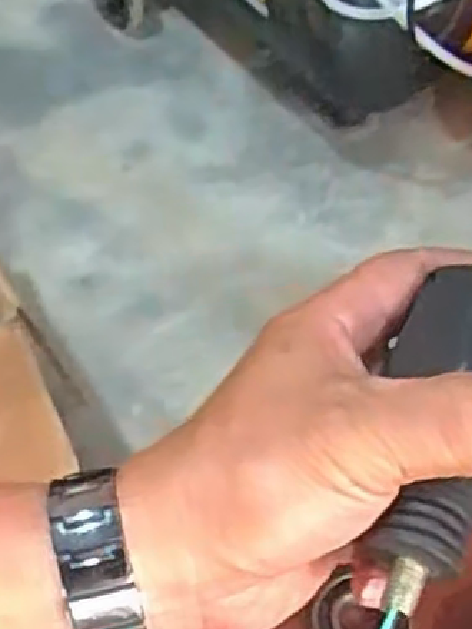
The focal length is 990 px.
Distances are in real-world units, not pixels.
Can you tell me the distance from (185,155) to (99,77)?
0.149 m

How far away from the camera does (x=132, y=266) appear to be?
105.5cm

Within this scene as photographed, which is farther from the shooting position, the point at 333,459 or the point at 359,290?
the point at 359,290

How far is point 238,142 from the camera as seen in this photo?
1.166 m

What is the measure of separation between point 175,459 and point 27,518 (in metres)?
0.041

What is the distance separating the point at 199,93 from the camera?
1.205 meters

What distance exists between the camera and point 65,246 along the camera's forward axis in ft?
3.501

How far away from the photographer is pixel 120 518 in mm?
257

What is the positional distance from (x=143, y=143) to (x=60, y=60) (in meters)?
0.172

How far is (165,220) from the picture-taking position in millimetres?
1104

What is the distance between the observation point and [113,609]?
10.14 inches

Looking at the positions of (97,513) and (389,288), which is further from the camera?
(389,288)

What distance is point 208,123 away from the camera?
118.0cm

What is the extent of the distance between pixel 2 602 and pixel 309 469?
0.086 m

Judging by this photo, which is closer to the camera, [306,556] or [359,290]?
[306,556]

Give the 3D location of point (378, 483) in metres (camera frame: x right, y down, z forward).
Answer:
(0.036, 0.043, 0.247)

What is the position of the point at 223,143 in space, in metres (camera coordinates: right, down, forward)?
(-0.012, -0.191, 1.168)

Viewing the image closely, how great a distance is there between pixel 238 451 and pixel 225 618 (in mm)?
53

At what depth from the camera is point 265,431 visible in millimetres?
255

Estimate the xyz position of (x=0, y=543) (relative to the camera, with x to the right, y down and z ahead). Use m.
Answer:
(-0.061, 0.060, 0.259)

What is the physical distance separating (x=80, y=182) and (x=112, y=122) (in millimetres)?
86
